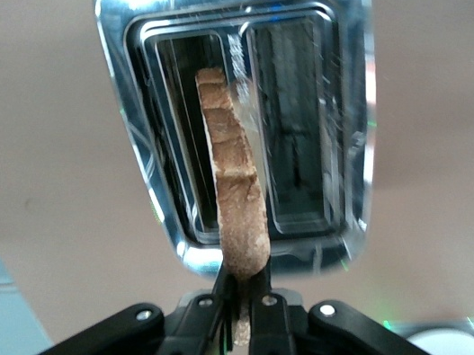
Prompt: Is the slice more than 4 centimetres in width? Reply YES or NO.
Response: NO

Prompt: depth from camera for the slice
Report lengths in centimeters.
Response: 14.5

